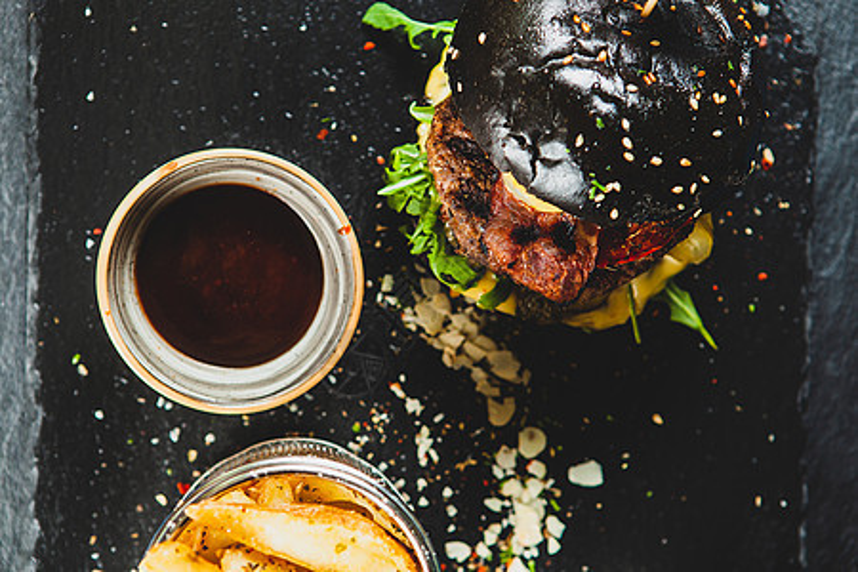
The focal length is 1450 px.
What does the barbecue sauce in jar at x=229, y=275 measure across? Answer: 2.2 inches
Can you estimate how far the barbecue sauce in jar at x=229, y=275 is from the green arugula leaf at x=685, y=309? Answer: Roughly 5.9 inches in a straight line.
